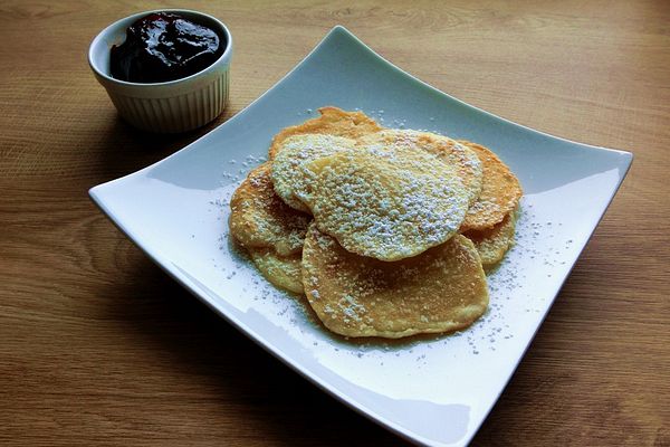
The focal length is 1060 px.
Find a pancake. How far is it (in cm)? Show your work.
Location: (394, 289)
Endpoints: (303, 283), (486, 294)
Size in the image = √((486 − 303)² + (294 − 283)²) = 183 px
Physical size ≈ 9.3 cm
Depth = focal length × physical size / size in the image = 1060 × 9.3 / 183 = 53.9 cm
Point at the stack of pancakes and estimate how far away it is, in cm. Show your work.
Location: (377, 224)
Endpoints: (232, 197), (509, 246)
Size in the image = √((509 − 232)² + (246 − 197)²) = 281 px
Physical size ≈ 14.7 cm
Depth = focal length × physical size / size in the image = 1060 × 14.7 / 281 = 55.5 cm
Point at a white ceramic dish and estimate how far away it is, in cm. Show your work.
Location: (169, 94)
Endpoints: (88, 64), (227, 96)
Size in the image = √((227 − 88)² + (96 − 64)²) = 143 px
Physical size ≈ 8.7 cm
Depth = focal length × physical size / size in the image = 1060 × 8.7 / 143 = 64.5 cm
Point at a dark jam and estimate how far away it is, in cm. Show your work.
Location: (164, 49)
Endpoints: (109, 59), (225, 39)
Size in the image = √((225 − 109)² + (59 − 39)²) = 118 px
Physical size ≈ 7.1 cm
Depth = focal length × physical size / size in the image = 1060 × 7.1 / 118 = 63.8 cm
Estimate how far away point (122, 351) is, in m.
0.543
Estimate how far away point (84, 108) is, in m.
0.692
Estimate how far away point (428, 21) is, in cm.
77.9
